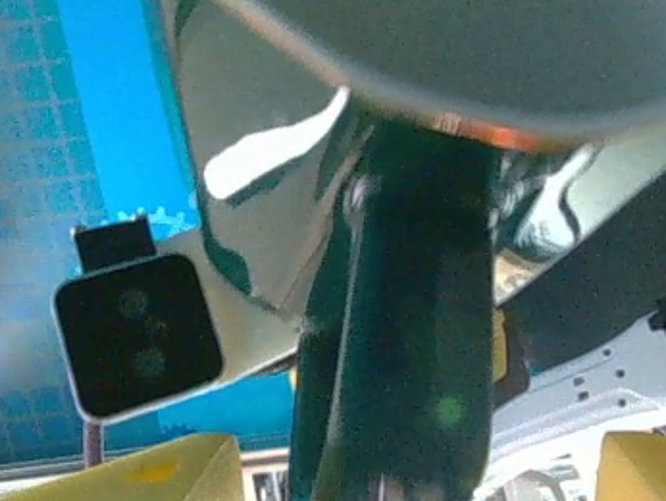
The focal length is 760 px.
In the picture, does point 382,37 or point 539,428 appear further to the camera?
point 539,428

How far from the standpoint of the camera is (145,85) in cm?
71.6

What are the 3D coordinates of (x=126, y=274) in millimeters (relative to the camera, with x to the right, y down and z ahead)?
(-60, 7, 230)

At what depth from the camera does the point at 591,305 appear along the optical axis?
810 millimetres

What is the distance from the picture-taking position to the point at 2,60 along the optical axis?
2.325ft

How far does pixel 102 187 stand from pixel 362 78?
0.73 m

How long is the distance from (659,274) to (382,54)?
80.7 centimetres

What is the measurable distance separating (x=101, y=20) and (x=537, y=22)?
26.90 inches

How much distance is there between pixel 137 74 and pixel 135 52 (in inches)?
0.78

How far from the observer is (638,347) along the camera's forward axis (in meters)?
0.48

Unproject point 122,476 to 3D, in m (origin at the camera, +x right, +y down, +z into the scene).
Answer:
(-0.021, 0.023, 0.082)

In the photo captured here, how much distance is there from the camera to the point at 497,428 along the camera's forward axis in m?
0.53

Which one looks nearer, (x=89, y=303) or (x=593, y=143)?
(x=593, y=143)

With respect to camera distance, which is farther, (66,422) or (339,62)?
(66,422)

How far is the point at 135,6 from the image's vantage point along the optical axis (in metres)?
0.69

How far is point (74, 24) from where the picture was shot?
2.276ft

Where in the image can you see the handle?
[395,334]

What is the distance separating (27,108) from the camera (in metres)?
0.73
